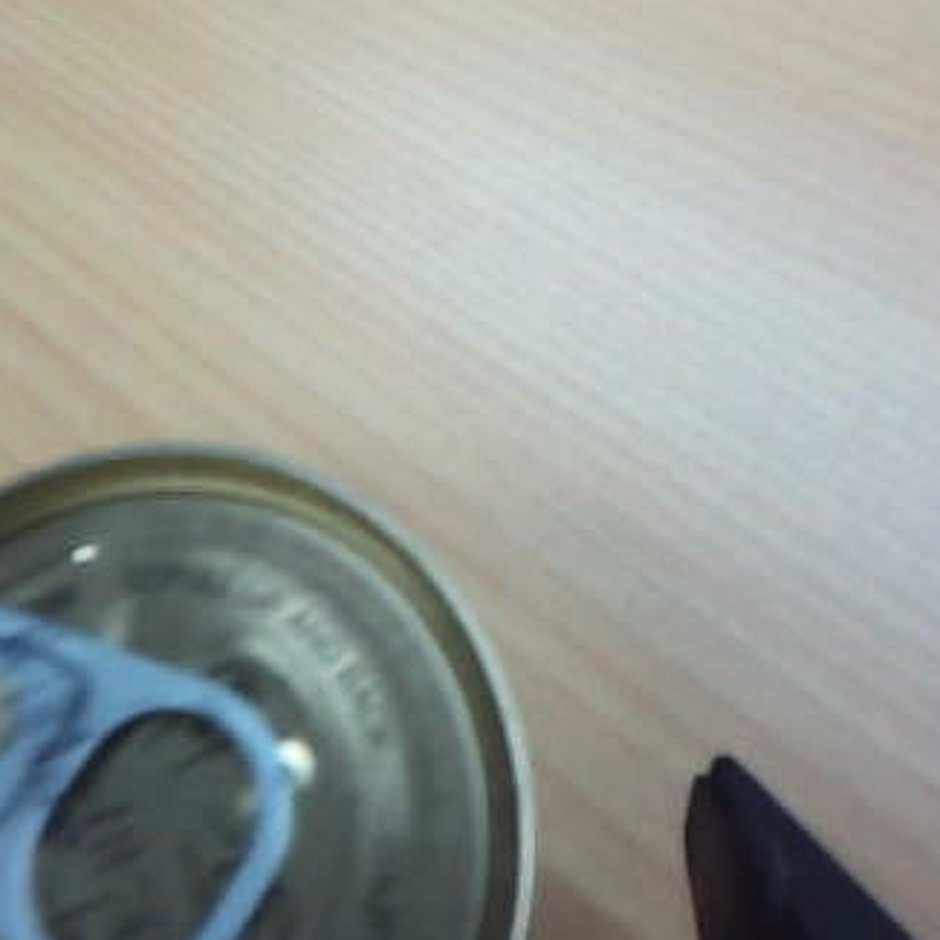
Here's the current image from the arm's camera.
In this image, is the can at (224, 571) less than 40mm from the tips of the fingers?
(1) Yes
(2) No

(1)

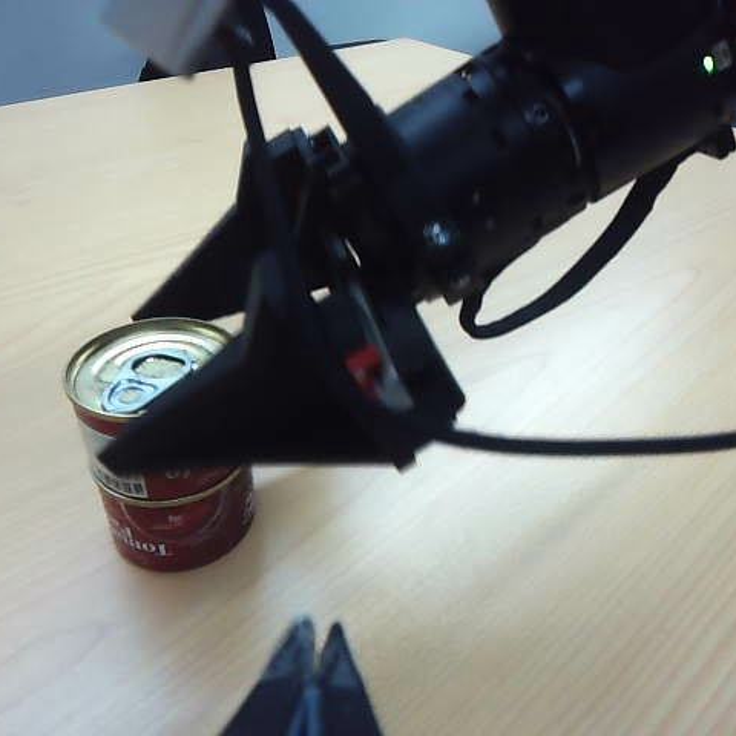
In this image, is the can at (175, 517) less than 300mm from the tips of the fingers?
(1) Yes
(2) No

(1)

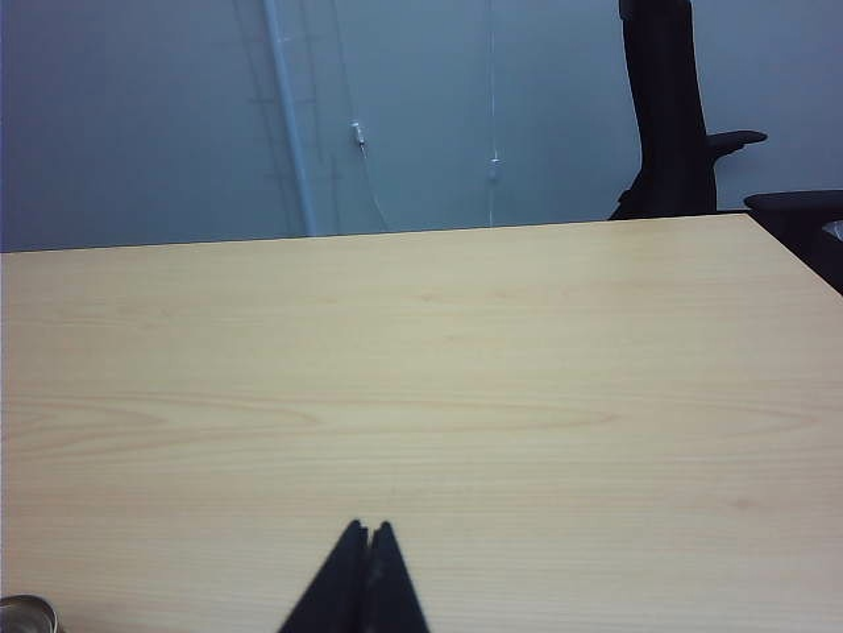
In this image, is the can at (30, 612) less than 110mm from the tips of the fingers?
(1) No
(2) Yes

(1)

